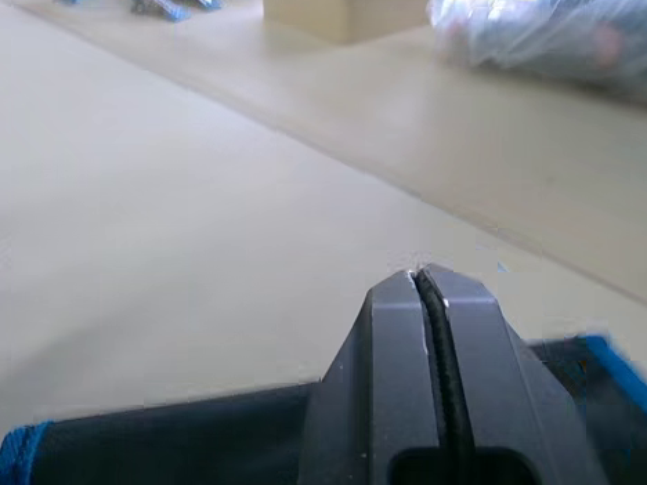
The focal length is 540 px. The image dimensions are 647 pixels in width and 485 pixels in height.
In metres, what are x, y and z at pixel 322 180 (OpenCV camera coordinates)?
(0.000, -0.032, 0.281)

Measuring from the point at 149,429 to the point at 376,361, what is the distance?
105 millimetres

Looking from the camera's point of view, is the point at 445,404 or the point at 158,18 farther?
the point at 158,18

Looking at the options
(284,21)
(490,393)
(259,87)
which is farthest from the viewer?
(284,21)

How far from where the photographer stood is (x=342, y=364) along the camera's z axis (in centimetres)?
7.0

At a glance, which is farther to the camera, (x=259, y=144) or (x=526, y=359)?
(x=259, y=144)

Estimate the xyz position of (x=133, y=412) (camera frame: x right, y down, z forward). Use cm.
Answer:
(-5.3, 4.8, 15.6)

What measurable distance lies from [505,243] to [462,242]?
0.063ft

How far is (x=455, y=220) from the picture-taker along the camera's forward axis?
0.25 m

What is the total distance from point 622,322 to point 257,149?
0.20 m

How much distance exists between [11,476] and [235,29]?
1.398ft

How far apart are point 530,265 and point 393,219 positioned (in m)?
0.07

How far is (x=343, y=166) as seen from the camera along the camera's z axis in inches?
11.55

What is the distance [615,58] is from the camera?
33.8 cm

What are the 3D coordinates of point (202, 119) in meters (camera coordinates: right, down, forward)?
(-0.073, -0.075, 0.339)

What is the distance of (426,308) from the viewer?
7.8cm

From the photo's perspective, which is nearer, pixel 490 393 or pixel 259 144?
pixel 490 393

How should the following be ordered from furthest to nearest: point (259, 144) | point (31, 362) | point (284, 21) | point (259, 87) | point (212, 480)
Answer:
point (284, 21) > point (259, 87) > point (259, 144) > point (31, 362) > point (212, 480)

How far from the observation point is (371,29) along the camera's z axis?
463 millimetres

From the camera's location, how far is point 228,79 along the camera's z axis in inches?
15.47

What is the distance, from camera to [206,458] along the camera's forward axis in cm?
14.4

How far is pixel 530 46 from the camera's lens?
1.182 feet
